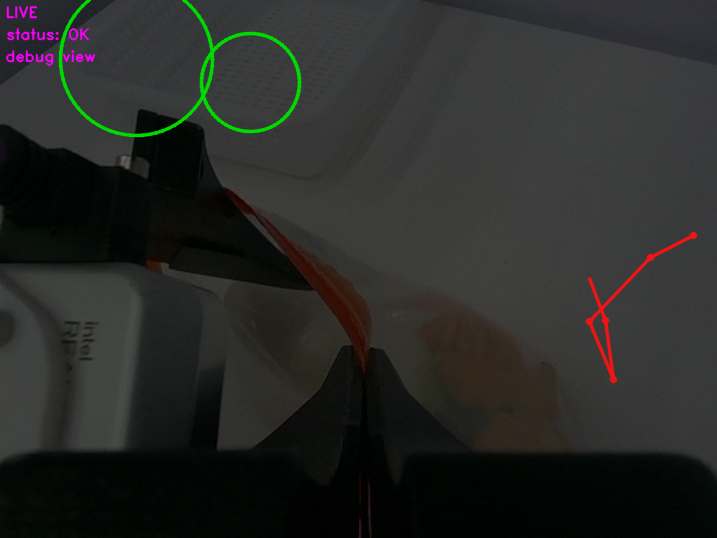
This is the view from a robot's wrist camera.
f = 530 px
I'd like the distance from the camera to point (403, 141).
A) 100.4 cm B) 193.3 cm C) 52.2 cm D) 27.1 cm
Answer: C
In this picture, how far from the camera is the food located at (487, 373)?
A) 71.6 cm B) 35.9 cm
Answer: B
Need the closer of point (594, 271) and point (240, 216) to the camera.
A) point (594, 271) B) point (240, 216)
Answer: B
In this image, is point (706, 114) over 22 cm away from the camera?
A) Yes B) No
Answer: A
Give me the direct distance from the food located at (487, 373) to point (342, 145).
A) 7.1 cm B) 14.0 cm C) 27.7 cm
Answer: C
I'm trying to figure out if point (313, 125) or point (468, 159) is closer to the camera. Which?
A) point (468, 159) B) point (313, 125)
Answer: B
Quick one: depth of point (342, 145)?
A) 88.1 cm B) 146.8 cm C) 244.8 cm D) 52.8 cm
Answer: D
